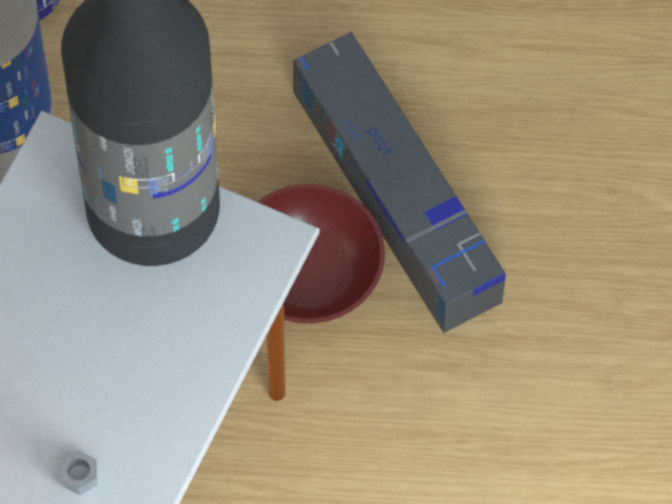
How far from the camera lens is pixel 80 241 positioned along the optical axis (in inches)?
68.66

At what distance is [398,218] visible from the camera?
1.933 meters

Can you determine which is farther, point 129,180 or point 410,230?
point 410,230

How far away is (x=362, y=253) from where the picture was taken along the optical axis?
6.433 feet

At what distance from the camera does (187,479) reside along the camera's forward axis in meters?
1.685

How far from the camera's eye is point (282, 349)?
1.862 meters

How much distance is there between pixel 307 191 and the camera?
1.962 meters

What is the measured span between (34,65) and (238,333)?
0.885 feet

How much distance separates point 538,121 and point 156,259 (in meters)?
0.377

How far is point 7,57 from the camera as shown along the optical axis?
73.06 inches

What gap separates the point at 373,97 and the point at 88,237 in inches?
11.44

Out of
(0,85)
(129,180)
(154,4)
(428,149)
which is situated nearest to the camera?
(154,4)

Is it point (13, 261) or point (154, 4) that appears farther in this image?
point (13, 261)

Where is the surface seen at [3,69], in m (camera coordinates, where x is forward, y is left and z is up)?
(1.864, 0.199, 0.109)

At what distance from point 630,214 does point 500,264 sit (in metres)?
0.091

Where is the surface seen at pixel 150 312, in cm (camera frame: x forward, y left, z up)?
(172.6, 10.3, -3.3)

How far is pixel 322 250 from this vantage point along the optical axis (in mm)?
1970
